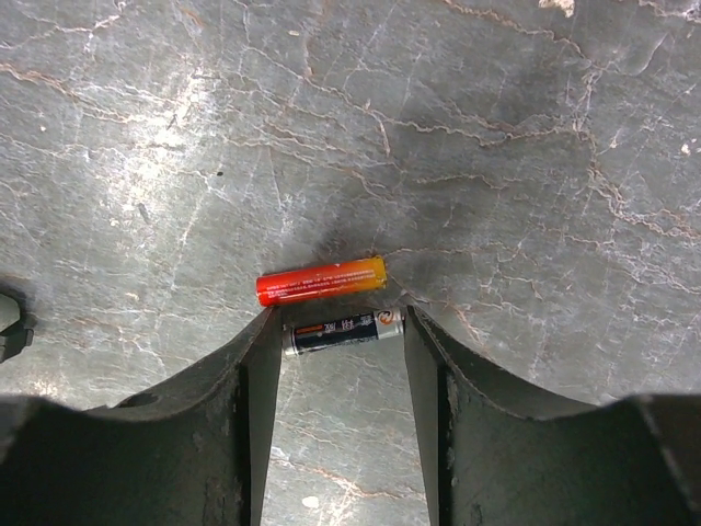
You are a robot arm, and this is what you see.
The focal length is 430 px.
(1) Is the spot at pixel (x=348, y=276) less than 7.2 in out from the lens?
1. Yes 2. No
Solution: 1. Yes
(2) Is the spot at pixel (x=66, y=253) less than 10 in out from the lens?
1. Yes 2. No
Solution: 1. Yes
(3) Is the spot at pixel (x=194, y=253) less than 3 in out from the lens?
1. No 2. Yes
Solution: 1. No
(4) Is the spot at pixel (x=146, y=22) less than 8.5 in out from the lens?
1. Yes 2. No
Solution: 1. Yes
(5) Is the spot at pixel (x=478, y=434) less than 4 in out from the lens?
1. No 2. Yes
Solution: 2. Yes
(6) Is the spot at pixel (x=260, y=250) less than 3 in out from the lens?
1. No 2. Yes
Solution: 1. No
